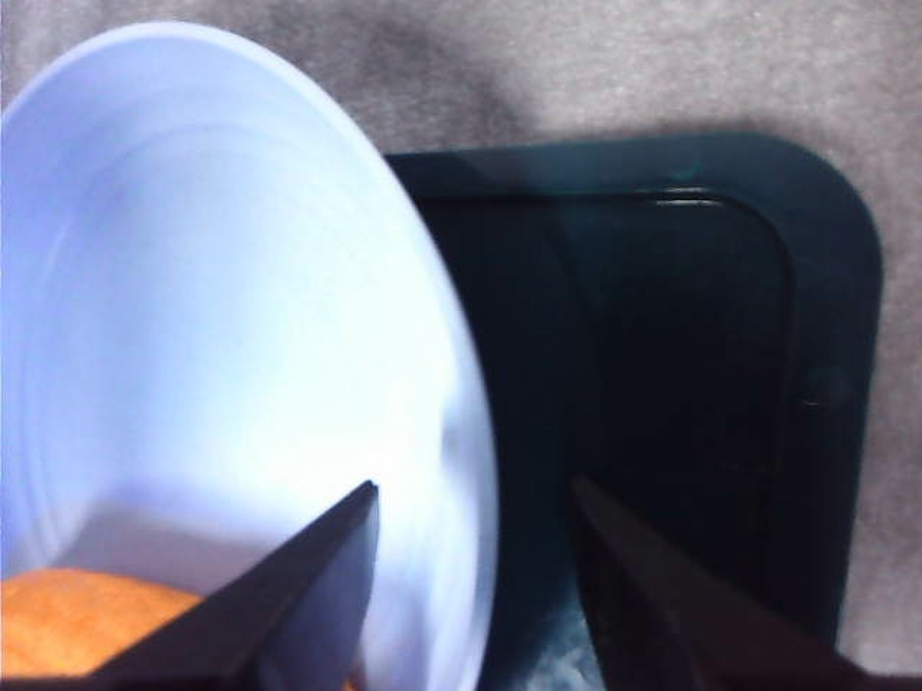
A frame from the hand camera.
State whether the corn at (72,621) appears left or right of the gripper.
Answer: For the corn at (72,621), it's left.
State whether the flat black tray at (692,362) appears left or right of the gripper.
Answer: For the flat black tray at (692,362), it's right.
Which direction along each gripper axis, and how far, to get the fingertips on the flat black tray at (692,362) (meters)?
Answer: The gripper should go 0.039 m right, 0.026 m up and 0.006 m forward.
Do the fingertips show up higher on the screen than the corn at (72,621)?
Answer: Yes.
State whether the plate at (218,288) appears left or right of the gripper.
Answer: For the plate at (218,288), it's left.
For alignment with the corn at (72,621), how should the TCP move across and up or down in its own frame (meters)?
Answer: The in-plane displacement from the gripper axis to the corn at (72,621) amounts to 0.095 m left and 0.045 m down.
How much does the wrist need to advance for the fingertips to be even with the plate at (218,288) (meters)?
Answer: 0.063 m.
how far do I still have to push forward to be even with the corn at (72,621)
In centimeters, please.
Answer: 1.6 cm in the pointing direction.
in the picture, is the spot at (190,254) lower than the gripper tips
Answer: No.
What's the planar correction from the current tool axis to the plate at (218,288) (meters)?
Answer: The in-plane displacement from the gripper axis to the plate at (218,288) amounts to 0.068 m left and 0.023 m up.
